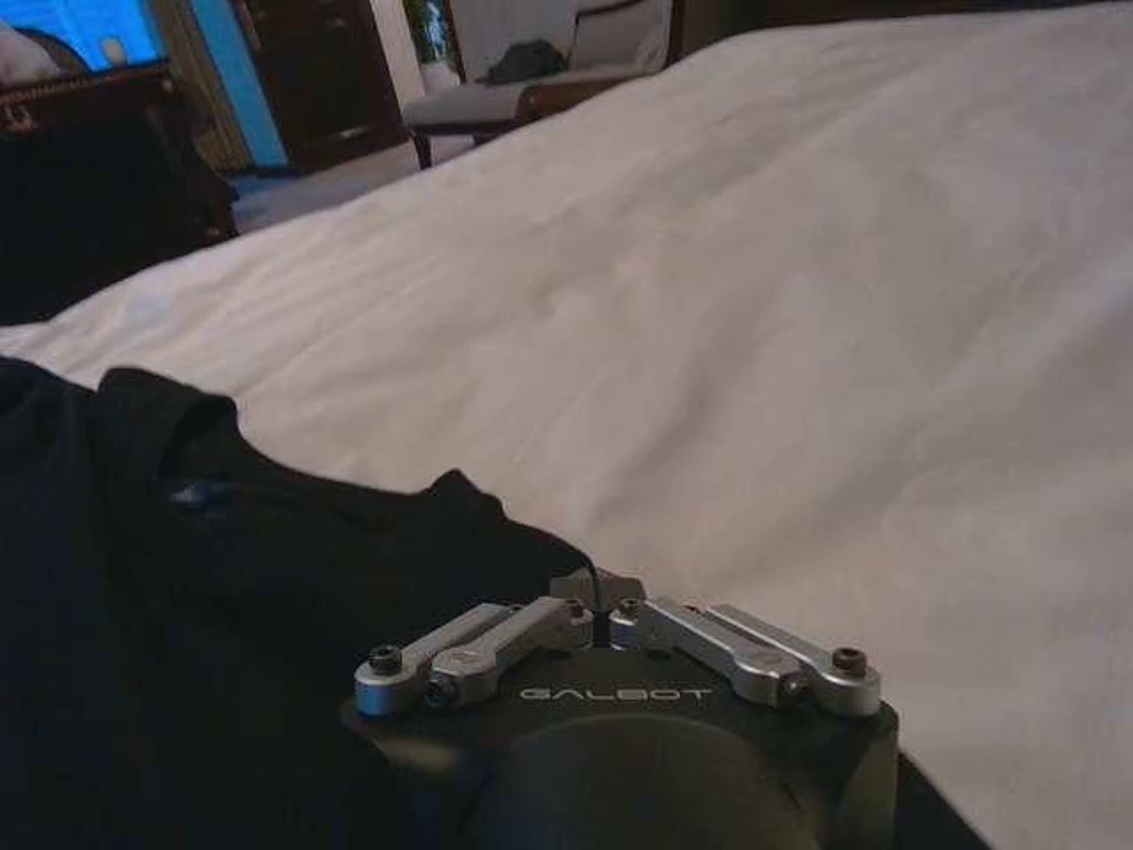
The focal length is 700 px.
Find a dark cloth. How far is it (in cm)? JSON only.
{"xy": [528, 61], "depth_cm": 343.1}
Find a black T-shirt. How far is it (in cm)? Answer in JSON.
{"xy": [199, 592], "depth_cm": 24.6}
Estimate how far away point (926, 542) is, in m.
0.221
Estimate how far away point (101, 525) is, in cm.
28.2
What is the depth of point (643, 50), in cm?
284.5
